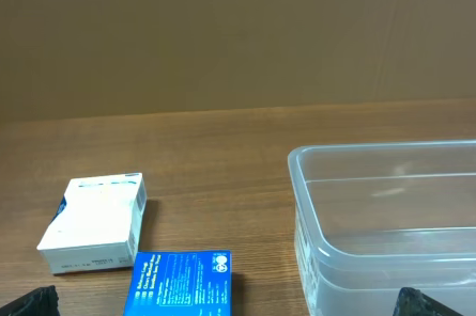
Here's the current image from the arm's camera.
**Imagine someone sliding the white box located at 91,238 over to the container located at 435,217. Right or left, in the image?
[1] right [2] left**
[1] right

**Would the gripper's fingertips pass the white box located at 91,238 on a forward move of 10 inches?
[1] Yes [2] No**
[1] Yes

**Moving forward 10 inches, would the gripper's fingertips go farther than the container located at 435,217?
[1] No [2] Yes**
[2] Yes

